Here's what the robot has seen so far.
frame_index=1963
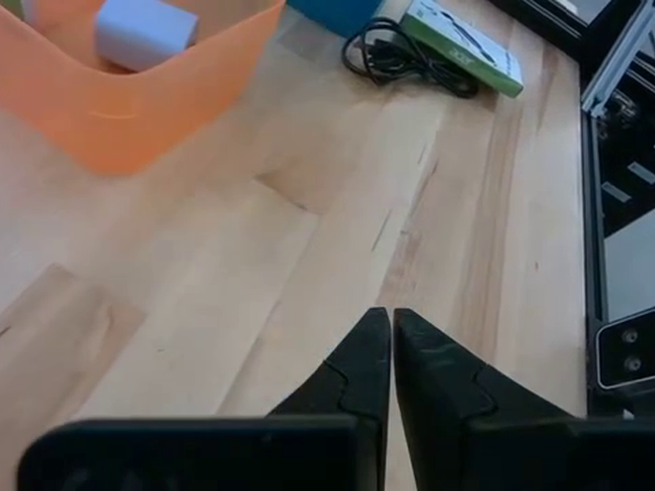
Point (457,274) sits 267mm from the camera.
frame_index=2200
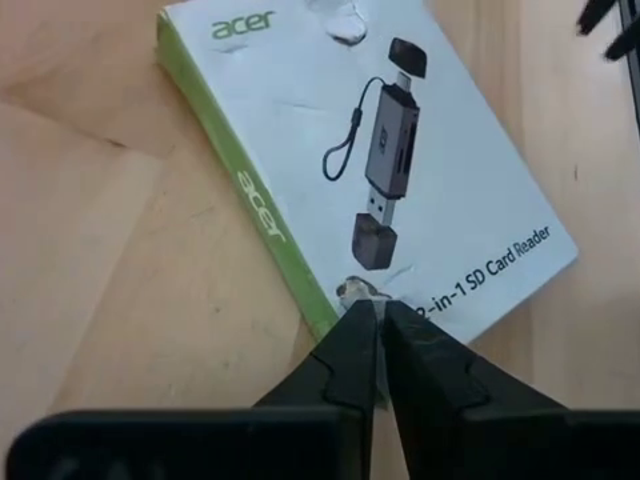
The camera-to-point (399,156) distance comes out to 119mm.
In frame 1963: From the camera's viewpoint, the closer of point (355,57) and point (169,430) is point (169,430).
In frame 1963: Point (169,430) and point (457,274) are 249mm apart.
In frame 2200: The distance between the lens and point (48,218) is 93mm.
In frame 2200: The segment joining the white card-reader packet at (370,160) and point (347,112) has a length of 15mm.
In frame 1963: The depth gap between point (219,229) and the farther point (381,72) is 113mm.
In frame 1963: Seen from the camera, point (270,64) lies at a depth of 300mm.
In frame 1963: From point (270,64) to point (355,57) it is 74mm.
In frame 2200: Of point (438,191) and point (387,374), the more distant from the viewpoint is point (438,191).
